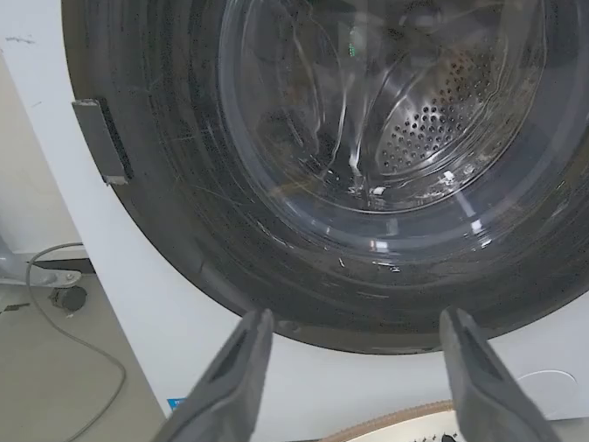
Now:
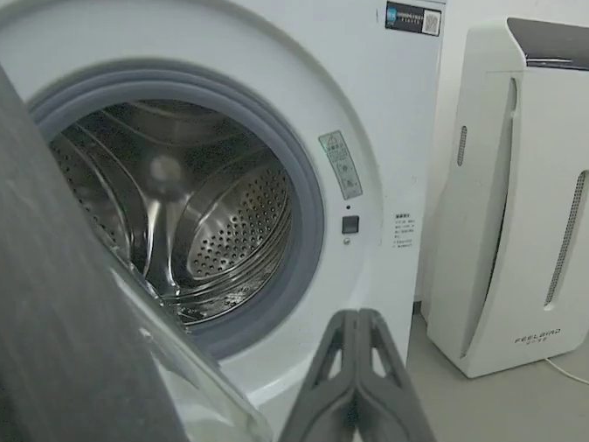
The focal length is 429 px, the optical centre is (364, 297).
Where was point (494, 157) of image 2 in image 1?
out of view
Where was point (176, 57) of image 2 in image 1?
out of view
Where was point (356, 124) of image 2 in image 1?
out of view
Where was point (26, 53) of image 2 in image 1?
out of view
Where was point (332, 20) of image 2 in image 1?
out of view
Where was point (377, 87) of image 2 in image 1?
out of view
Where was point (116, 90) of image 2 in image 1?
out of view
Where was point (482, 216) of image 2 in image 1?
out of view
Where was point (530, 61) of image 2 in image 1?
out of view
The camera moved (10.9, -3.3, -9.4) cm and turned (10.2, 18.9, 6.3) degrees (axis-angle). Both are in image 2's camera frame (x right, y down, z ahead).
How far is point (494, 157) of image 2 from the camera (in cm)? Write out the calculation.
Same point in image 1: out of view, so can't triangulate
Depth by eye: about 83.8 cm
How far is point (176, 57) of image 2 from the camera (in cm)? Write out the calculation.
Same point in image 1: out of view, so can't triangulate
Depth by eye: about 38.7 cm
